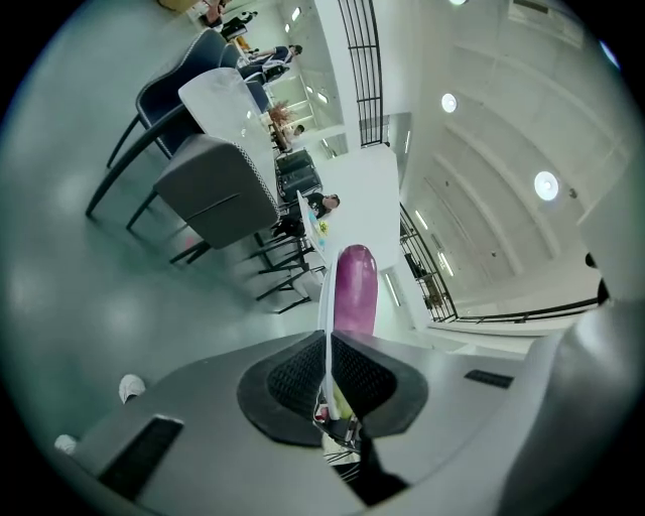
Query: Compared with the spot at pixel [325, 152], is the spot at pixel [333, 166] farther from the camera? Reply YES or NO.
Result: NO
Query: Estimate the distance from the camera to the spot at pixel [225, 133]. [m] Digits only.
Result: 0.39
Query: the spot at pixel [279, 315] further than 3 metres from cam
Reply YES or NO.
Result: NO
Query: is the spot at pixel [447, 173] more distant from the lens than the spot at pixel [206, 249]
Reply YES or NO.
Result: YES
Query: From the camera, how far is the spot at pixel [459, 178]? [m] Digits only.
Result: 4.23
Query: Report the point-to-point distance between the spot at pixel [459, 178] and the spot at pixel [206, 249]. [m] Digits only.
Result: 7.29
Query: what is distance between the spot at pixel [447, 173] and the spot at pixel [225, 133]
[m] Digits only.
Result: 7.36
